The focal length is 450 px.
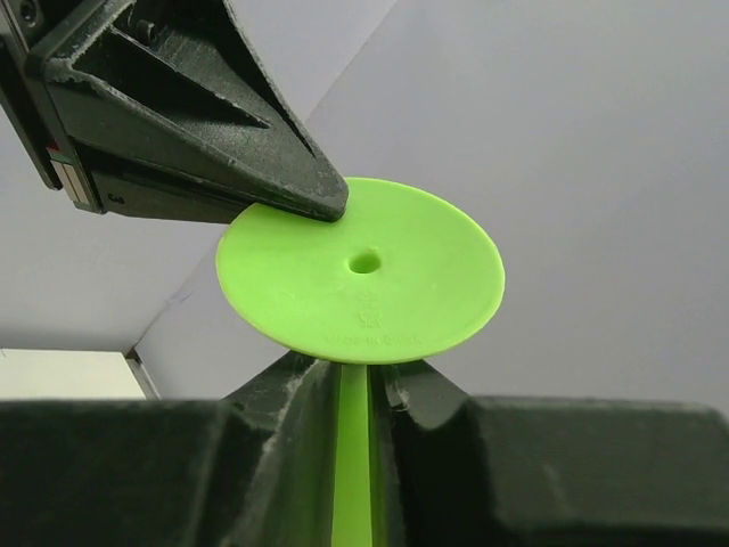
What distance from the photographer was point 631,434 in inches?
1.25

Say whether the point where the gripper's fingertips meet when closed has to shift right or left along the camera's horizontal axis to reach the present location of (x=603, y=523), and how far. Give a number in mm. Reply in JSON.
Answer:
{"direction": "right", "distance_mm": 18}

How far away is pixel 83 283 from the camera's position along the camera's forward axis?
763 mm

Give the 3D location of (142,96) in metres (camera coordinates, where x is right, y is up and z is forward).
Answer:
(-0.064, 0.051, 0.131)

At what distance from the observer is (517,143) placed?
0.647 meters

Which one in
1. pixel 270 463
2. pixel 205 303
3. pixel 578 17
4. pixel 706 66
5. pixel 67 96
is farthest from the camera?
pixel 205 303

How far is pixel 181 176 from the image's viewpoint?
5.12 inches

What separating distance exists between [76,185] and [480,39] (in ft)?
2.338

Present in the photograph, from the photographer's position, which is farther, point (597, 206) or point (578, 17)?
point (578, 17)

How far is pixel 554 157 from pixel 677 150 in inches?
5.62

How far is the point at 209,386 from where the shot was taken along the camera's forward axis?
83.7 cm

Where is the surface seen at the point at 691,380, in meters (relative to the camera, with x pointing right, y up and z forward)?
(0.380, -0.126, 0.508)

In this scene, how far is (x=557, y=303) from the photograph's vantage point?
586mm

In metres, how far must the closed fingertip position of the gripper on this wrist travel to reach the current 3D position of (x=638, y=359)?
0.519

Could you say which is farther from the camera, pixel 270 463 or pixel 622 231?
pixel 622 231

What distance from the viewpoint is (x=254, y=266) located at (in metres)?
0.110

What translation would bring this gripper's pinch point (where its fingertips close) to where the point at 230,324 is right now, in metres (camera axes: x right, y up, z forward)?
(-0.243, -0.083, 0.690)

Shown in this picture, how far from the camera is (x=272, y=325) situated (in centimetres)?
9.6

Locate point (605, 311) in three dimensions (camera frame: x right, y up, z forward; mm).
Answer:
(307, -52, 559)

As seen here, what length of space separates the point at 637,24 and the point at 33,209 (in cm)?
87.2

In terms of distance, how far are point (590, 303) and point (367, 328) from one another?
1.822 feet

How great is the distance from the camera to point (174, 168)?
127 mm

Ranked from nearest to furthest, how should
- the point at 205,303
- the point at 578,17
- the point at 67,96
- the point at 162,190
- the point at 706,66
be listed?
the point at 67,96
the point at 162,190
the point at 706,66
the point at 578,17
the point at 205,303

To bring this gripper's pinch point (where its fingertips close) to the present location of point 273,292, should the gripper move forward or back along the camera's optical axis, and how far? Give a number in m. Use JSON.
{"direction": "back", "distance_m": 0.046}

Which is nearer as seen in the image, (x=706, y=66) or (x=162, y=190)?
(x=162, y=190)

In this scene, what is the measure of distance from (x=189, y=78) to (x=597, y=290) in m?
0.567

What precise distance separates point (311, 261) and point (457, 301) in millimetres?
38
